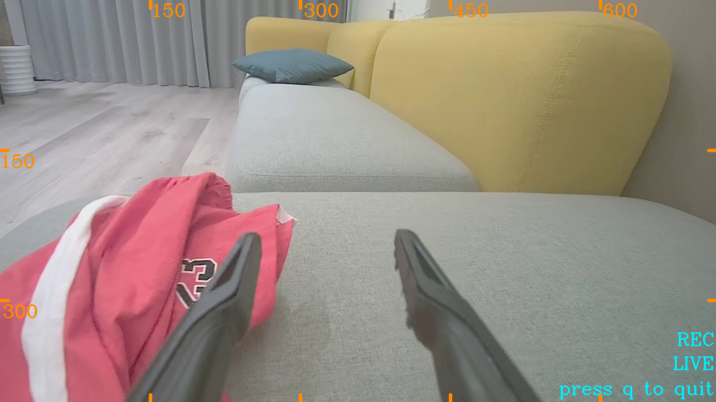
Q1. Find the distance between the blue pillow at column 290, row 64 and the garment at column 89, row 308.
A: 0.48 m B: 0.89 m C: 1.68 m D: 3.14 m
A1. C

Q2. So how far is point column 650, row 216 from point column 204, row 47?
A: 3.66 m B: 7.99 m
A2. A

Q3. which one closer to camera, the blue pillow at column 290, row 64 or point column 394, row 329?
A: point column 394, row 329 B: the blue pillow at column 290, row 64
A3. A

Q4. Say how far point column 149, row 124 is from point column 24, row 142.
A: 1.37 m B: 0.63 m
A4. B

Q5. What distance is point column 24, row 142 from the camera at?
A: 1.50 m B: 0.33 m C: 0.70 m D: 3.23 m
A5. A

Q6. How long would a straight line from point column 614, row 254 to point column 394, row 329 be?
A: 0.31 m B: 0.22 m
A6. A

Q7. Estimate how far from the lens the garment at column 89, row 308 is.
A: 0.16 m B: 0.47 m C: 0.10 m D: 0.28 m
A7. A

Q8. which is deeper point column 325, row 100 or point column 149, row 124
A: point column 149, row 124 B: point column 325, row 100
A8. A

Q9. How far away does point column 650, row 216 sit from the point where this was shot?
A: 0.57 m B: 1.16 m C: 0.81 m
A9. A

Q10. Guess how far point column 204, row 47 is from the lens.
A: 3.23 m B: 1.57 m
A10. A

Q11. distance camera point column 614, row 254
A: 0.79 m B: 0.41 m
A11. B

